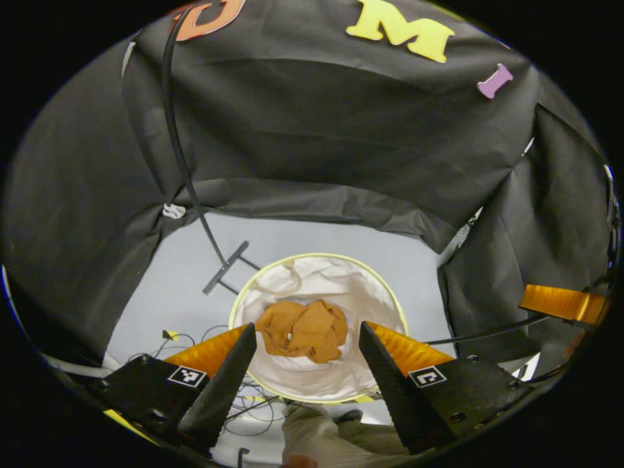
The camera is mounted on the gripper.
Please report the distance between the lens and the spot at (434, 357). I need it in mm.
Relative to the camera, the spot at (434, 357) sits at a depth of 79 mm.
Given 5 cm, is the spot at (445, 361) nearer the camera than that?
no
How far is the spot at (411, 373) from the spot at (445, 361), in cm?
The real-world distance between the spot at (411, 373) and the spot at (445, 361) is approximately 2.7 cm.
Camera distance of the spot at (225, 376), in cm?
From the lens, the spot at (225, 376) is about 7.5 cm away.
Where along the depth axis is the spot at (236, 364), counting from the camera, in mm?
The estimated depth of the spot at (236, 364) from the camera is 95 mm.
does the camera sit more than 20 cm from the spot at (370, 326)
no
